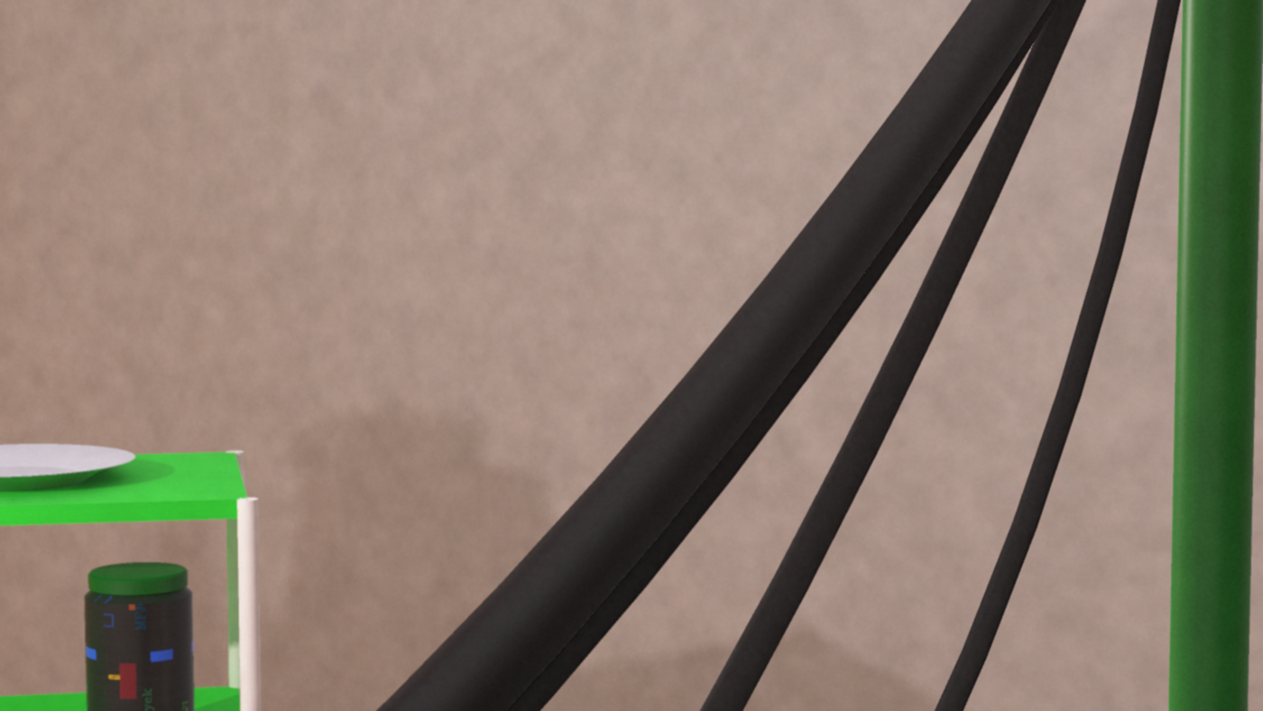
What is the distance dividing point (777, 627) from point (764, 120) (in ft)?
10.339

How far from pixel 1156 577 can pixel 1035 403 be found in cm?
27.6

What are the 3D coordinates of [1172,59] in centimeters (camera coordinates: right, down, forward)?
(68.3, -37.4, 316.7)

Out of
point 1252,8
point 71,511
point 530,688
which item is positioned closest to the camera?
point 530,688

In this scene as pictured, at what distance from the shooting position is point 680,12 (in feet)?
11.719

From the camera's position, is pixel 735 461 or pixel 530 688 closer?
pixel 530 688

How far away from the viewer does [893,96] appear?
339.2 centimetres

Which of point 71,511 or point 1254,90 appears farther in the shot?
point 71,511

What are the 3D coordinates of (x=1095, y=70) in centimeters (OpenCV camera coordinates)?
(59.7, -36.6, 322.6)

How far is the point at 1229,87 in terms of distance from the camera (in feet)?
1.741

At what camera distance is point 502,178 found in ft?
12.376

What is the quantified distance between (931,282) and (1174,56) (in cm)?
283.5

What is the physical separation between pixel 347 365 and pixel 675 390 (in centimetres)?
363.5

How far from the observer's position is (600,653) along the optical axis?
3739 mm

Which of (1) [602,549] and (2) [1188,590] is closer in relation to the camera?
(1) [602,549]

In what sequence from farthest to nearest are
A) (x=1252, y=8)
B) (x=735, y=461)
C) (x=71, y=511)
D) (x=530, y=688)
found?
(x=71, y=511)
(x=1252, y=8)
(x=735, y=461)
(x=530, y=688)

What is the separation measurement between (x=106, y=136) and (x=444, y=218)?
73.2cm

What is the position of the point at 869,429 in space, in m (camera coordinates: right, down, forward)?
(0.039, 0.012, 0.407)

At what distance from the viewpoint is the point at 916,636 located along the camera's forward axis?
3.437m

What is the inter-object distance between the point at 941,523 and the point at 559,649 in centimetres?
310.9

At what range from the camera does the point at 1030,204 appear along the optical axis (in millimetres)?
3292

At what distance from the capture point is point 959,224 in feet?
1.425

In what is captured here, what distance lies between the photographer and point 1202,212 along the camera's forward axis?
53.5cm
